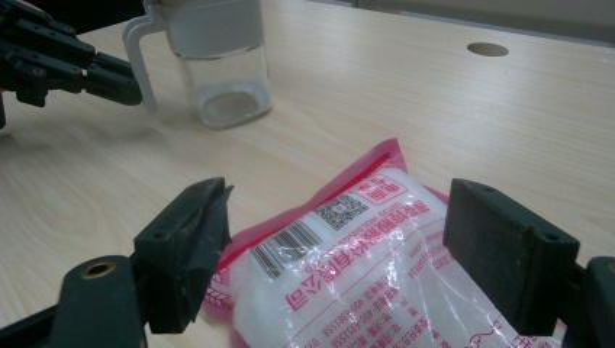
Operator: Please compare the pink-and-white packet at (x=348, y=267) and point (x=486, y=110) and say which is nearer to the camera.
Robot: the pink-and-white packet at (x=348, y=267)
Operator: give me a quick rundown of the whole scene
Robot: A pink-and-white plastic packet with red Chinese print, a barcode and a QR code sits on a light wood-look table between two dark gripper fingers. Behind it at the upper left is a clear container with a white top and handle, with another dark mechanical gripper next to it. There's a round hole in the tabletop toward the upper right.
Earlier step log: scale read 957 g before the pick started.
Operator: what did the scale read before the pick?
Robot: 957 g
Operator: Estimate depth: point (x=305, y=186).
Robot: 23.1 cm
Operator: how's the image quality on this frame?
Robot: a bit soft and grainy, but usable
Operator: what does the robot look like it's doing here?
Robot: It seems to be lining up its gripper to grasp the printed packet on the table.
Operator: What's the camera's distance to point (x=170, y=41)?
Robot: 25.3 cm
